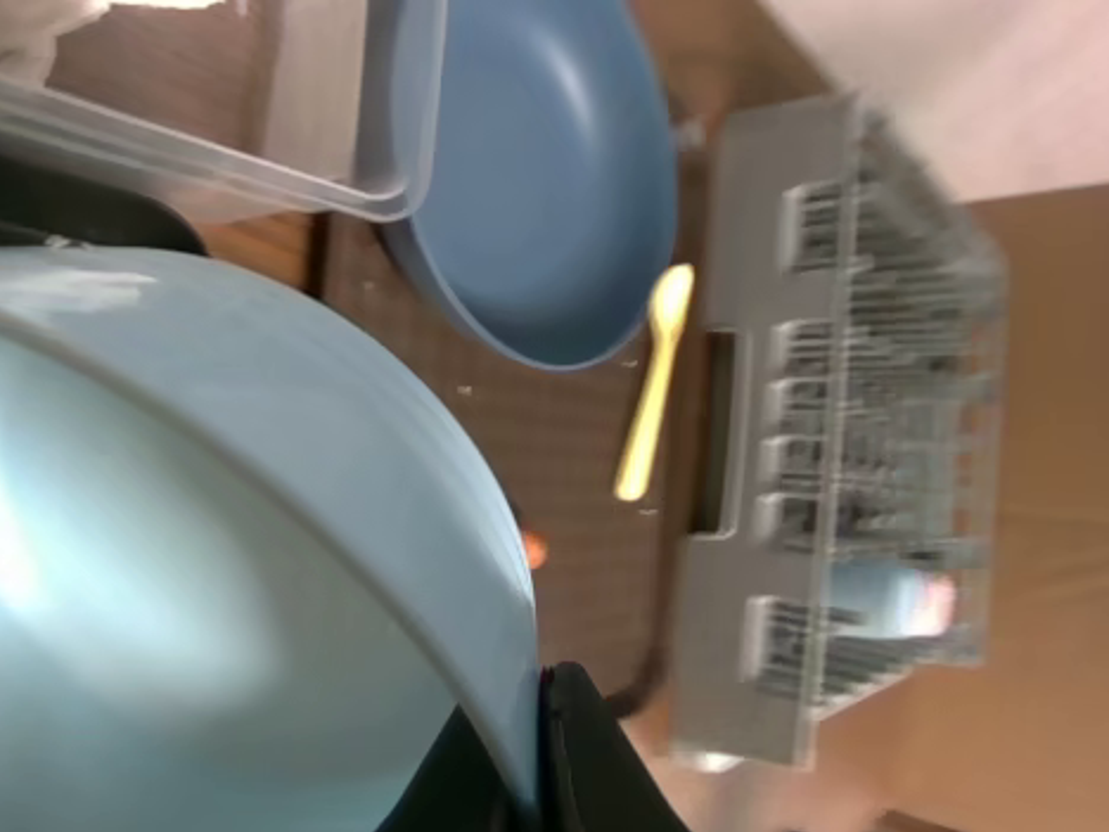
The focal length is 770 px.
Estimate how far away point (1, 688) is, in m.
0.12
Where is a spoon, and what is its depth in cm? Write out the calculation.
Position in the image: (650, 411)
Endpoints: (626, 498), (677, 267)
Apparent size = sqrt((677 - 626)^2 + (498 - 267)^2) = 237 px
Actual size ≈ 15.9 cm
Depth = focal length * actual size / apparent size = 770 * 15.9 / 237 = 51.7 cm
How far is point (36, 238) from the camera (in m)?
0.24
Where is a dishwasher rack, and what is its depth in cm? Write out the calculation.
Position in the image: (830, 181)
Endpoints: (823, 717), (871, 110)
Apparent size = sqrt((871 - 823)^2 + (717 - 110)^2) = 609 px
Actual size ≈ 44.0 cm
Depth = focal length * actual size / apparent size = 770 * 44.0 / 609 = 55.6 cm
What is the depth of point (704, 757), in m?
0.54
